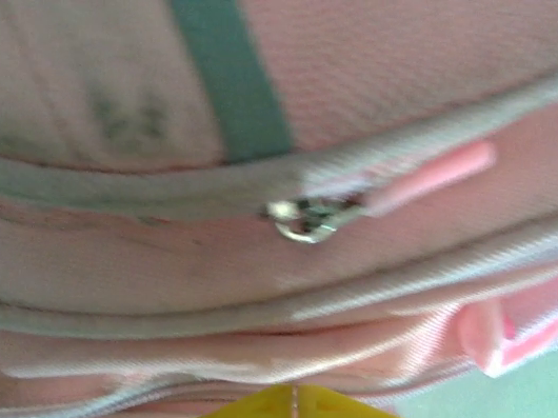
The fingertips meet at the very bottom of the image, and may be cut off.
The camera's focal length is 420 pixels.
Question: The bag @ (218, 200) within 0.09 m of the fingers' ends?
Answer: Yes.

